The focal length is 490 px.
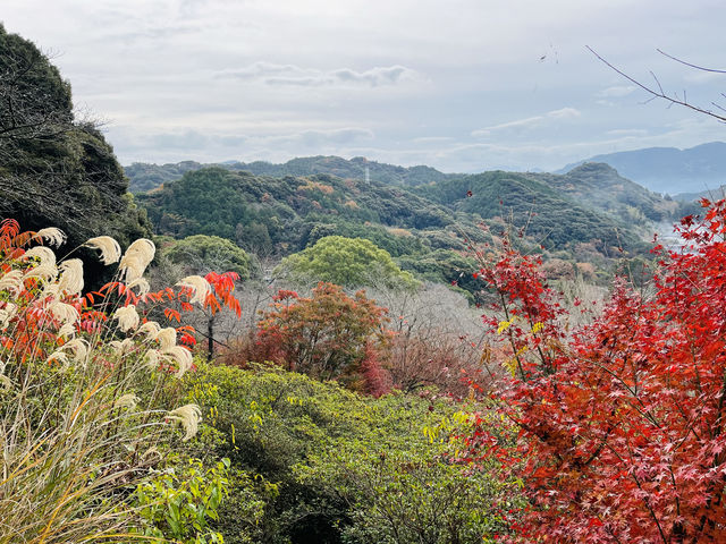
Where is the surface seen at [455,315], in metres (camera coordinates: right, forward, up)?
(4.10, 21.55, -1.94)

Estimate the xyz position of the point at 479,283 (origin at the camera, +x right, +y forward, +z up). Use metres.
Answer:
(8.14, 34.06, -0.83)

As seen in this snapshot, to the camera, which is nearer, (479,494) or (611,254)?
(479,494)

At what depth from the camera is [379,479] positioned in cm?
468

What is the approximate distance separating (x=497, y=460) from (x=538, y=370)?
3.54 feet

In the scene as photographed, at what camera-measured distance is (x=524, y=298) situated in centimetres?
438

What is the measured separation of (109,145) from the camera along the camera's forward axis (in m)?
15.8

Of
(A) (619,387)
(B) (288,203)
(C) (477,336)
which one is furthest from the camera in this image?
(B) (288,203)

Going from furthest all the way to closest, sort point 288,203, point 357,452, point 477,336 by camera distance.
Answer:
point 288,203, point 477,336, point 357,452

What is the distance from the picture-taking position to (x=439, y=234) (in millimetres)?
50344

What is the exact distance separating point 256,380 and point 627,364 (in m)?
5.08

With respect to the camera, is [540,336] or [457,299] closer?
[540,336]

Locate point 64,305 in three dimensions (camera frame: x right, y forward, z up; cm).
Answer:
(-173, 282, -19)

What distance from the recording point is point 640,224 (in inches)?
2414

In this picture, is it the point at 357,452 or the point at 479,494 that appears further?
the point at 357,452

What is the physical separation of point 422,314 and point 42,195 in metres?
14.2

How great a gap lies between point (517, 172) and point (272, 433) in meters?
69.0

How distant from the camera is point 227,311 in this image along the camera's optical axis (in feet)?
57.1

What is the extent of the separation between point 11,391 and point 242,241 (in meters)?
39.3

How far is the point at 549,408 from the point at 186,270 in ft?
69.5

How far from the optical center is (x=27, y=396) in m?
3.41

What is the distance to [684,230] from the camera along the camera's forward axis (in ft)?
11.0

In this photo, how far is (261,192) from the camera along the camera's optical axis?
51875mm
